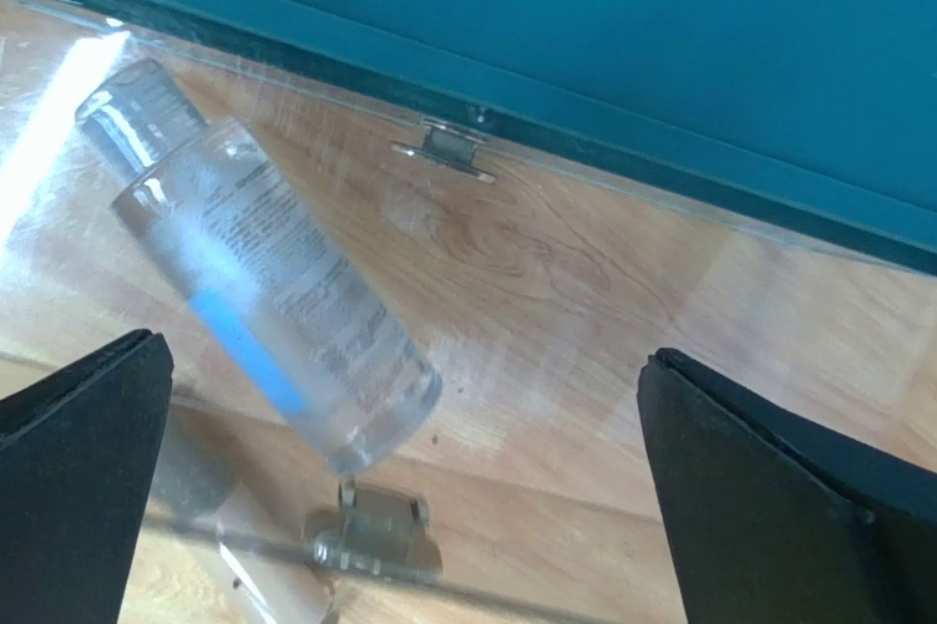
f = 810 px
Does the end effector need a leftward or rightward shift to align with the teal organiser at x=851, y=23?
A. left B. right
B
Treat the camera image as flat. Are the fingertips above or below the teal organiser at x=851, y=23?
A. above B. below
B
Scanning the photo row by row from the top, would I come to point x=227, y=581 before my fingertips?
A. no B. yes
A
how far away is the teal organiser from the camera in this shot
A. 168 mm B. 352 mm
A
